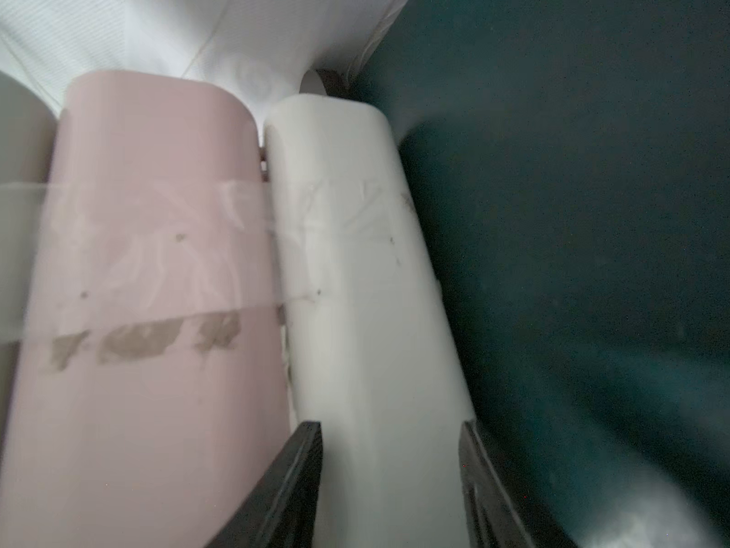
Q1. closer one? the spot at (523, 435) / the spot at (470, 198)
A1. The spot at (523, 435)

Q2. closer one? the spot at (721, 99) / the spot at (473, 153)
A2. The spot at (721, 99)

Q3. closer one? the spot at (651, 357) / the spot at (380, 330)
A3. The spot at (651, 357)

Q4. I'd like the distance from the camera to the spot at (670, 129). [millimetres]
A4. 71 mm

